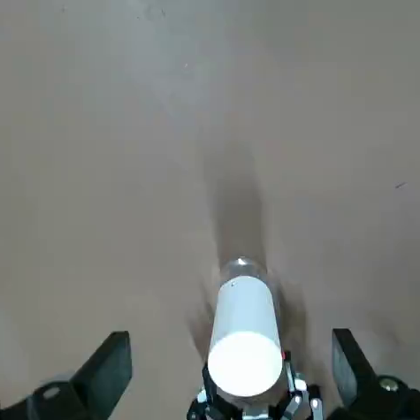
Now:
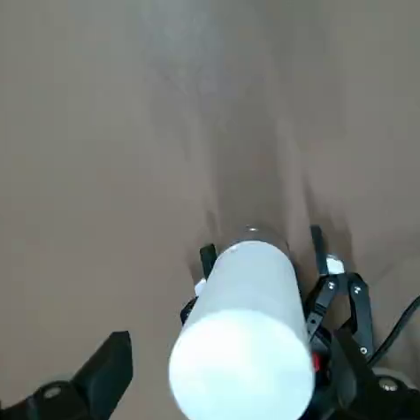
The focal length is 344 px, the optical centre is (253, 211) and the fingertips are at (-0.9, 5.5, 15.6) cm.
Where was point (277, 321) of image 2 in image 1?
[270, 343]
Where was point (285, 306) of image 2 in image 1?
[272, 329]
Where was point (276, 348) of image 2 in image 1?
[270, 357]
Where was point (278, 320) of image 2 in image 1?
[271, 340]
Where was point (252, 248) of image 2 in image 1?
[244, 282]
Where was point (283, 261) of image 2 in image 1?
[266, 292]
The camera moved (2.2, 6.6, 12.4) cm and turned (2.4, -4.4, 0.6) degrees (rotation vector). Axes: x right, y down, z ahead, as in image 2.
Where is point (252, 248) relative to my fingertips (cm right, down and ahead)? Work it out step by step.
In image 1: (244, 282)
Lens distortion: small
Without the rotation = (244, 282) rotated by (-2.4, 4.4, -0.6) degrees = (271, 297)
Parallax in y = 297 - 248 = 49 px
Pixels from centre = 297 - 211 = 86 px
Depth = (focal length * move down - pixels from centre * move ahead) / parallax = (344 * 6.6 - 86 * 12.4) / 49 = (2270.4 - 1066.4) / 49 = 1204 / 49 = 24.6 cm
Right of the camera = (x - centre x) * depth / focal length = (252 - 253) * 24.6 / 344 = -0.1 cm
Down from the camera = (y - centre y) * depth / focal length = (248 - 211) * 24.6 / 344 = 2.6 cm
Offset = (right, down, depth) - fingertips = (-0.1, 2.6, 24.6) - (-0.9, 5.5, 15.6) = (0.8, -2.9, 9.0) cm
Between the fingers? no
